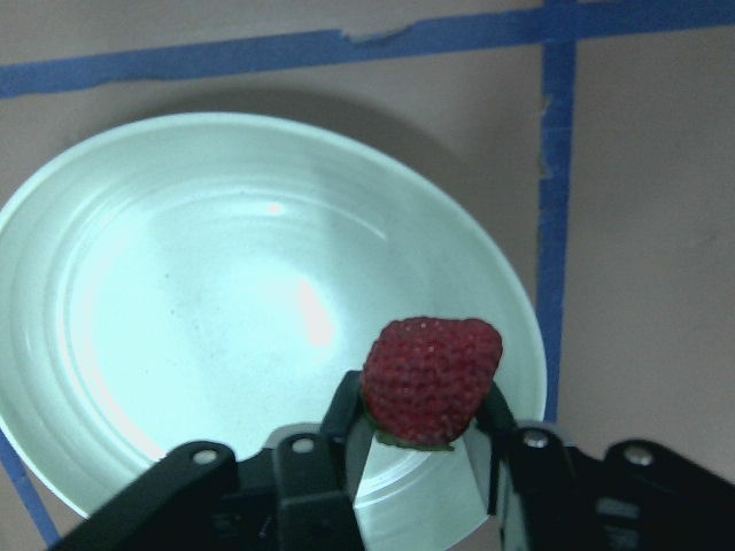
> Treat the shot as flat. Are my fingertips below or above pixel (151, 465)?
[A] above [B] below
[A] above
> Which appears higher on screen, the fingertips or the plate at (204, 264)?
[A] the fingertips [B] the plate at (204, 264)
[B] the plate at (204, 264)
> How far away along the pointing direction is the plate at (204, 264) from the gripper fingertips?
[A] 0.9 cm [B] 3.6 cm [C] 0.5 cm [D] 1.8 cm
[B] 3.6 cm
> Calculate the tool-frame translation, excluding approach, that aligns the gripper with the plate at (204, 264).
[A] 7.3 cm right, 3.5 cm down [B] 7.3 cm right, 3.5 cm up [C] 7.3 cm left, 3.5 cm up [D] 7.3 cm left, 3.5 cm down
[C] 7.3 cm left, 3.5 cm up
